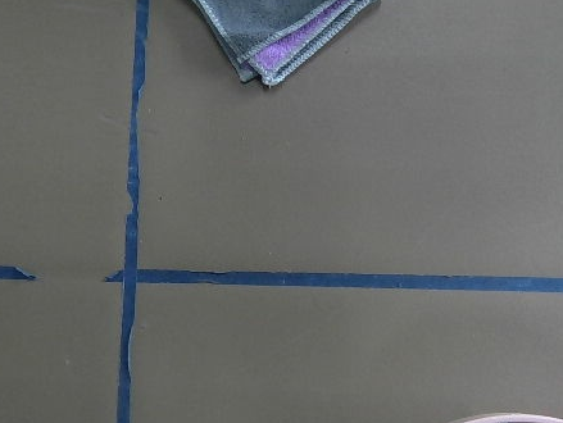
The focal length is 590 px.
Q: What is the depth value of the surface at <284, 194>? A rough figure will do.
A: Around 431 mm.
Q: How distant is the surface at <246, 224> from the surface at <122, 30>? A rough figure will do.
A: Around 178 mm.
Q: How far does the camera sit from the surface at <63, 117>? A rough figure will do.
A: Around 464 mm.
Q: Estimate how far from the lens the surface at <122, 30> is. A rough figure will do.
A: Around 463 mm.
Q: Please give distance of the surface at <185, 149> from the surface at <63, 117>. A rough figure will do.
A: Around 99 mm.
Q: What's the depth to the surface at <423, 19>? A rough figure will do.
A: Around 427 mm.
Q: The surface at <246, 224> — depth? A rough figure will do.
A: Around 433 mm.
